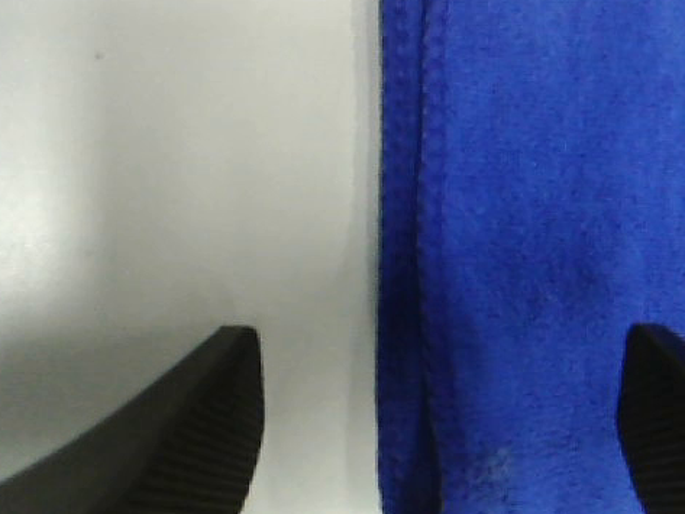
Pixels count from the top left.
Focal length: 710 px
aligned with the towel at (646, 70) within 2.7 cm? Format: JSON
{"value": false}
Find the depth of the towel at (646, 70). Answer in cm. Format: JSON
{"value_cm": 15.2}
